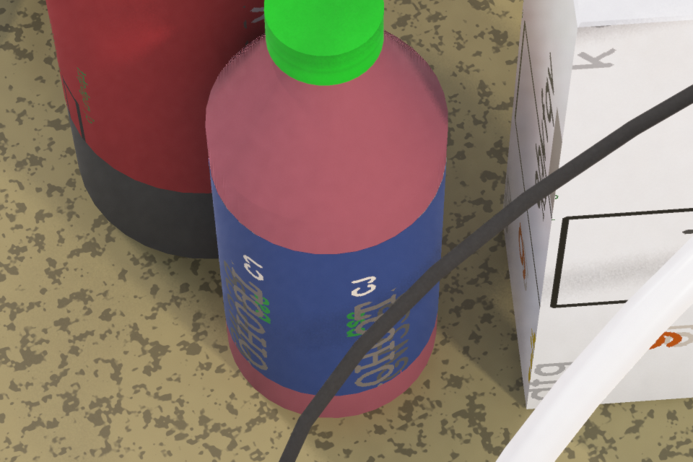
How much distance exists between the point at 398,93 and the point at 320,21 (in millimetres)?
35

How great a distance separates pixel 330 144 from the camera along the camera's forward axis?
0.611 meters

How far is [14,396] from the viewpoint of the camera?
2.385ft

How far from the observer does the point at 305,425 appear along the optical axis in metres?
0.543

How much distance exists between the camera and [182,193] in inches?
28.23

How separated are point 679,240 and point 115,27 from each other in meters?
0.163

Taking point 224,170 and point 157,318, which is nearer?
point 224,170

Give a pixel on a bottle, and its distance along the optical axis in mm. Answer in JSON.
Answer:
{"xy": [327, 201], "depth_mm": 619}

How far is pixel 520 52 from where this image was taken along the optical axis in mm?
674

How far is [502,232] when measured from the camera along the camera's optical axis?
755mm

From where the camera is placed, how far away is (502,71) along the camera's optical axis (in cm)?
78.6

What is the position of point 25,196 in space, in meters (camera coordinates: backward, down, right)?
(-0.763, -0.011, -0.103)

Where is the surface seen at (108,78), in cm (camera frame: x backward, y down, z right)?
(-67.5, -4.3, -6.7)

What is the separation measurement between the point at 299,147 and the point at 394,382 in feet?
0.413

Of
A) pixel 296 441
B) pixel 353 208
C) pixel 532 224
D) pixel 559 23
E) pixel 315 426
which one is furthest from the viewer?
pixel 315 426

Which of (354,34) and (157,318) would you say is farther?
(157,318)

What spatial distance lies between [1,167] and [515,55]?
0.172 metres

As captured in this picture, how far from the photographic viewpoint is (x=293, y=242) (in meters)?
0.634
